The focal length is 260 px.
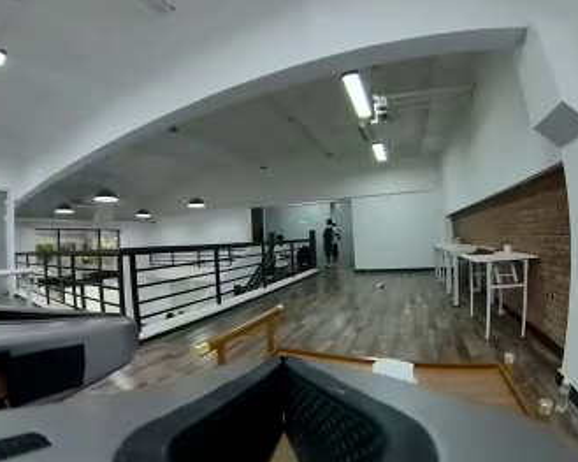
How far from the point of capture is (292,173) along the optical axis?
5.875m

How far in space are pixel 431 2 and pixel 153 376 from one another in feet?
10.458

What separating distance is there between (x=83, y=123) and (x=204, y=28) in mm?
2107

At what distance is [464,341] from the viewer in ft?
6.732

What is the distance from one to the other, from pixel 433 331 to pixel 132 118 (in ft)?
12.061

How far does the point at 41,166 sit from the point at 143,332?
11.445 ft

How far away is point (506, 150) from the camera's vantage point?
2.111 m

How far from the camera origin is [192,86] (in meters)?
1.925

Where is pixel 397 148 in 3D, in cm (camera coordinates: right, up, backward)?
(245.3, 185.7, -560.3)

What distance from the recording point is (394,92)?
3475 millimetres

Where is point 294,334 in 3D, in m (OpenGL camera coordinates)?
(0.058, -1.110, -2.735)

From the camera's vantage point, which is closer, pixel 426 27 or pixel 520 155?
pixel 426 27

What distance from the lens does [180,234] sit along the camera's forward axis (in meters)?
5.468

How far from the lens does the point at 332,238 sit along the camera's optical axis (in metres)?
5.564

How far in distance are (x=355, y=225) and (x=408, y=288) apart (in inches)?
82.59

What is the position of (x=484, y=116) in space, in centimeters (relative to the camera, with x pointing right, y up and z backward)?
(227.9, 133.1, -256.6)

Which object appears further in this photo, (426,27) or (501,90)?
(501,90)

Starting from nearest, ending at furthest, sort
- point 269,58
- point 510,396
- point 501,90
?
point 510,396
point 269,58
point 501,90

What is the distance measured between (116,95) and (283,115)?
102.88 inches

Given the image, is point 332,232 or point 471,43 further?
point 332,232

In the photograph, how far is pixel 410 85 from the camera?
3.230 m

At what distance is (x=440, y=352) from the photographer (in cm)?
194.3

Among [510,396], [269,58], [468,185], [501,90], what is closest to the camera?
[510,396]
